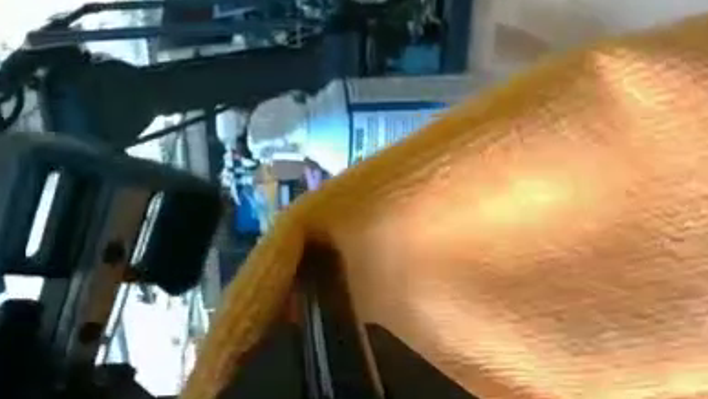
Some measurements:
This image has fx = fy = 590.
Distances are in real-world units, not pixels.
Operator: The spot at pixel (386, 96) and the spot at pixel (606, 171): distance? Tell me briefly.
Robot: 0.265 m or so.
Operator: By how much does the camera's distance to the spot at pixel (386, 96) exceed its distance to the spot at pixel (509, 277)? Answer in a sentence.
Robot: The spot at pixel (386, 96) is farther by 0.253 m.
Operator: Say the depth of the spot at pixel (606, 171). Answer in a sentence.
Robot: I'd estimate 0.143 m.
